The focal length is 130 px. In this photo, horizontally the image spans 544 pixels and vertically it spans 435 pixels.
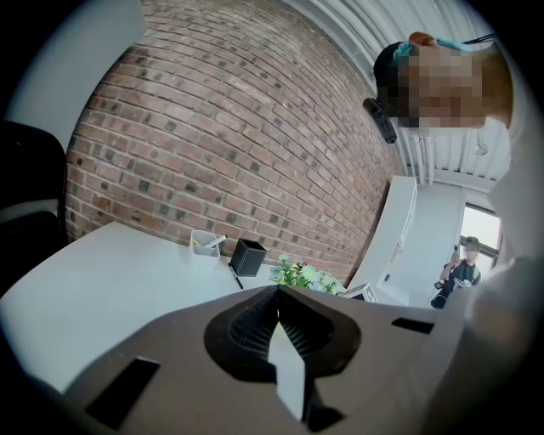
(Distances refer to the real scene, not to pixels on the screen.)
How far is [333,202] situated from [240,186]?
22.98 inches

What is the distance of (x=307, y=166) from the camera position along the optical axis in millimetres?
617

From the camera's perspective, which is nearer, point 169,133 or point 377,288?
point 169,133

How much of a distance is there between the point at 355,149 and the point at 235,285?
3.495 ft

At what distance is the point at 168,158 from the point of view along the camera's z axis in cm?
35.6

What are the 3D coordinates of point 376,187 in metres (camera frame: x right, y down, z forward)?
(0.965, -0.292, 1.002)

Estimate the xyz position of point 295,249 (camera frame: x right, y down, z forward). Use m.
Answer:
(0.127, 0.180, 0.724)

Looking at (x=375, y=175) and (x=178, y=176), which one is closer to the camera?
(x=178, y=176)

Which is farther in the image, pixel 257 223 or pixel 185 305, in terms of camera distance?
pixel 257 223

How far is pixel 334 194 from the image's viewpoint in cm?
75.5

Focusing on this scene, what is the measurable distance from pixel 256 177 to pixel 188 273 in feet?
1.409

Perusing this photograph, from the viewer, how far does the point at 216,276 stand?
377mm

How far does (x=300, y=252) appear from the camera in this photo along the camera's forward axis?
29.56 inches

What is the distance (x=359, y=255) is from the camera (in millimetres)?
1158

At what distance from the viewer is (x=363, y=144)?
2.572 feet

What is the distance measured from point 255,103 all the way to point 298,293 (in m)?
0.644

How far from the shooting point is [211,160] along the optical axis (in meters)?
0.426

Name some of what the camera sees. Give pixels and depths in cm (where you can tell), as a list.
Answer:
- small white box (204, 245): 40.8 cm
- table (102, 273)
- flowers (305, 276): 23.7 cm
- black pen holder (247, 256): 42.6 cm
